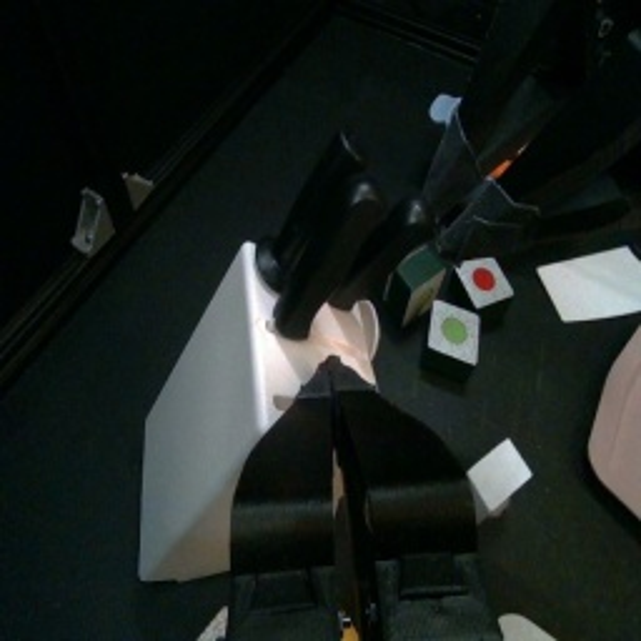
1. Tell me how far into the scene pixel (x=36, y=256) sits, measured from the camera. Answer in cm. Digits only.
27.0
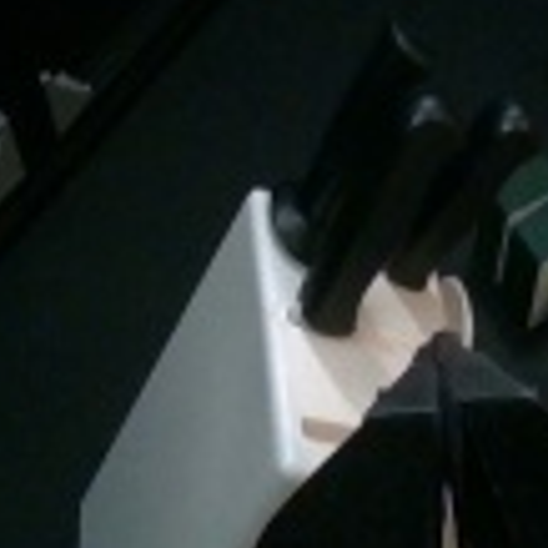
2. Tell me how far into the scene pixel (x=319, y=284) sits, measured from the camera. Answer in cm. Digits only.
19.6
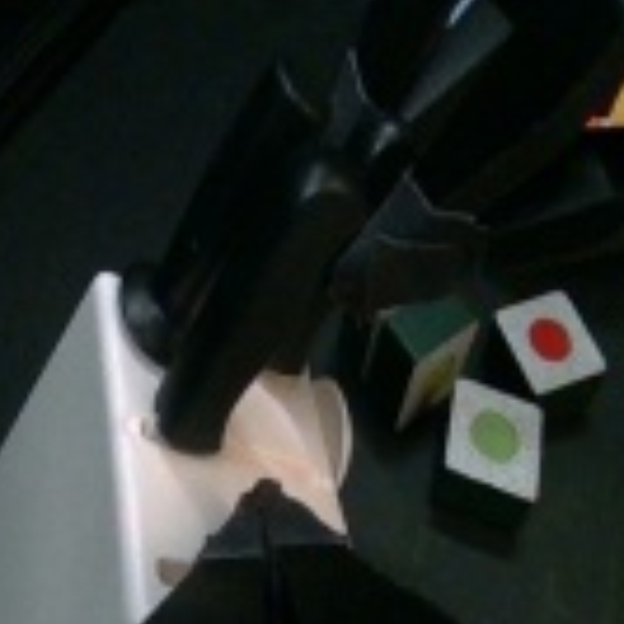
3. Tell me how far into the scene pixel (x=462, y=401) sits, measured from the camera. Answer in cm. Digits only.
30.0
